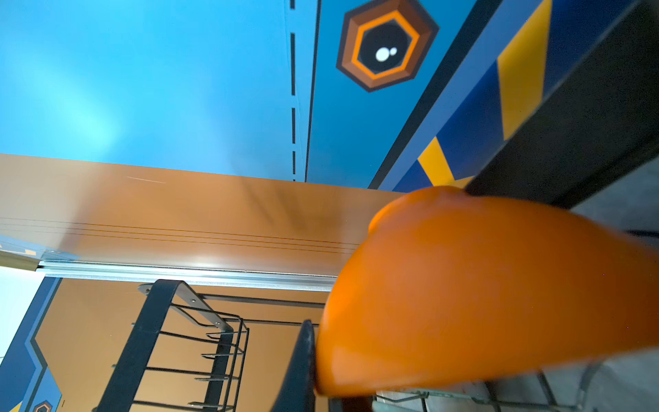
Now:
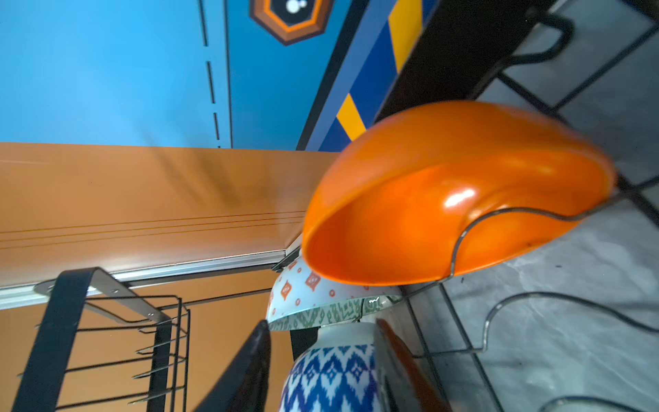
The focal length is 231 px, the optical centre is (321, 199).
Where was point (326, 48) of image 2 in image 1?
[415, 93]
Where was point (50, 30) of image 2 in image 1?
[178, 88]
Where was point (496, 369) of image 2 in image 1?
out of view
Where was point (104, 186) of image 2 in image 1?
[200, 203]
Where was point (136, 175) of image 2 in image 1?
[224, 197]
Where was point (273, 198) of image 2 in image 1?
[339, 230]
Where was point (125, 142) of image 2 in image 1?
[219, 171]
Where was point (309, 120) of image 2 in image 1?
[385, 161]
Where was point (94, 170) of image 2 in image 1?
[195, 190]
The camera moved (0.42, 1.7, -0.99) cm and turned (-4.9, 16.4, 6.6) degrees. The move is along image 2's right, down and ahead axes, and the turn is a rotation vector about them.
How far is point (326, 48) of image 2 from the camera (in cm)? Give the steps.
Match in image 1: (415, 93)
Lens distortion: small, but non-square pixels can throw off triangulation
Depth: about 14.9 cm
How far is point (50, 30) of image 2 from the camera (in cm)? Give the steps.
Match in image 1: (178, 88)
Lens distortion: small, but non-square pixels can throw off triangulation
Depth: about 11.5 cm
